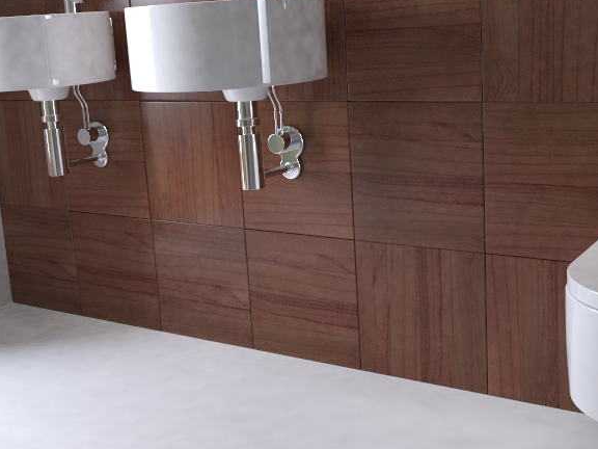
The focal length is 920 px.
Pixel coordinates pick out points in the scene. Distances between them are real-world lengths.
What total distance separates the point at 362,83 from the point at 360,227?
0.33 meters

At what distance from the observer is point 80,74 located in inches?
84.9

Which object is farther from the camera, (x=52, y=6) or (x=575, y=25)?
(x=52, y=6)

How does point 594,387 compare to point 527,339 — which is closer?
point 594,387

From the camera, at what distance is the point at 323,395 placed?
2.06m

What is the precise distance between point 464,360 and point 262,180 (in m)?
0.59

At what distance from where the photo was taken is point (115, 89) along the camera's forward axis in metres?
2.43

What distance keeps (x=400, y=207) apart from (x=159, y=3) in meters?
0.81

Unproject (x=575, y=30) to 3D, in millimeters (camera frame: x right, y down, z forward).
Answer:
(518, -363, 1730)

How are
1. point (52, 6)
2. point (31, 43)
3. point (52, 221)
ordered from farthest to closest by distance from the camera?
1. point (52, 221)
2. point (52, 6)
3. point (31, 43)

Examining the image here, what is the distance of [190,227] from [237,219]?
16cm

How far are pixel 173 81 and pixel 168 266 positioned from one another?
805 mm

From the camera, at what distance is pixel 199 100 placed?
2.28 metres

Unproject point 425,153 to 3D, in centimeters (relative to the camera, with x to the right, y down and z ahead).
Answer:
(27, -15, 196)

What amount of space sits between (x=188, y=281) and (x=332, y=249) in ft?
1.56

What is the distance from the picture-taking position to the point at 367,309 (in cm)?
214

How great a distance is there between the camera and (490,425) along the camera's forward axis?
1869mm

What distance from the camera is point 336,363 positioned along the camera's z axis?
2219mm

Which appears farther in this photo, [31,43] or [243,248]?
[243,248]

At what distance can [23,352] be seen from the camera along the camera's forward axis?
244 centimetres

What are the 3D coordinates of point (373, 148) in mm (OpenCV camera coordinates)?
(163, -168, 2029)

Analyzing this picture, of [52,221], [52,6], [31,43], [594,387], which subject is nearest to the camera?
[594,387]

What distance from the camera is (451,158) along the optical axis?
193 centimetres
